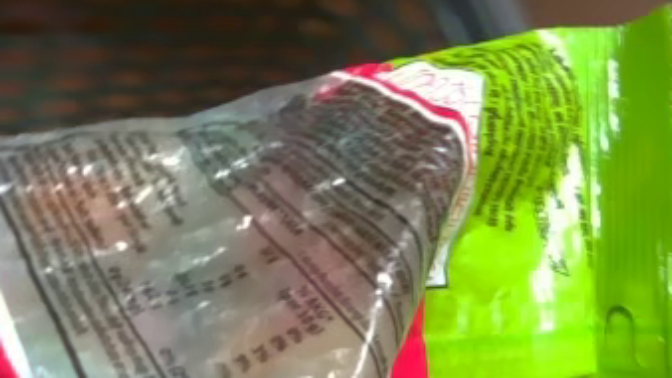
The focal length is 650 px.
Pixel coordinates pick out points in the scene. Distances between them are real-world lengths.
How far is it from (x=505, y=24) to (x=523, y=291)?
236 millimetres

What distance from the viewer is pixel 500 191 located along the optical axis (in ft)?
0.44

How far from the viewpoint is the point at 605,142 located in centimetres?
13.9

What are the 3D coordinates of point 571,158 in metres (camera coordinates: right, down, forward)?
(0.049, -0.006, 0.138)

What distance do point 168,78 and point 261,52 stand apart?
0.187ft

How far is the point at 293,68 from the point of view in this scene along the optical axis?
1.348 feet

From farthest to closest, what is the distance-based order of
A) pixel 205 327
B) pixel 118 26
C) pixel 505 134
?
pixel 118 26, pixel 505 134, pixel 205 327

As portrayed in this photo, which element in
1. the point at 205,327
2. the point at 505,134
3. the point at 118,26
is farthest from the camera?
the point at 118,26

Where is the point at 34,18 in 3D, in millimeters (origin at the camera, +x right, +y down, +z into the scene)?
(-127, -71, 272)

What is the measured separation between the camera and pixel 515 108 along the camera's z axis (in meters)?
0.13

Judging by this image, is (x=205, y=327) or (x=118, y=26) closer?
(x=205, y=327)

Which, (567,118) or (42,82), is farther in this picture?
(42,82)

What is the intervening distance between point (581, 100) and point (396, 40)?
24.3cm

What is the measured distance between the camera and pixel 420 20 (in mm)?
361

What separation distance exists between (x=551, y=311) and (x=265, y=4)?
0.25 metres

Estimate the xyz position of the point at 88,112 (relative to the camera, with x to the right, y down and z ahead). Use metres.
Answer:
(-0.137, -0.042, 0.353)

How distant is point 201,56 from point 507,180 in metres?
0.26

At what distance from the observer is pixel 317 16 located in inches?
14.57

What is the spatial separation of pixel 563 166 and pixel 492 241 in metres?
0.02

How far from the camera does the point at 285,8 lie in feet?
1.16

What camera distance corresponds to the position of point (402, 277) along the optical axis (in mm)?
100

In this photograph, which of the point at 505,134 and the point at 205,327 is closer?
the point at 205,327

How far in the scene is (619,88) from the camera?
13.9 centimetres
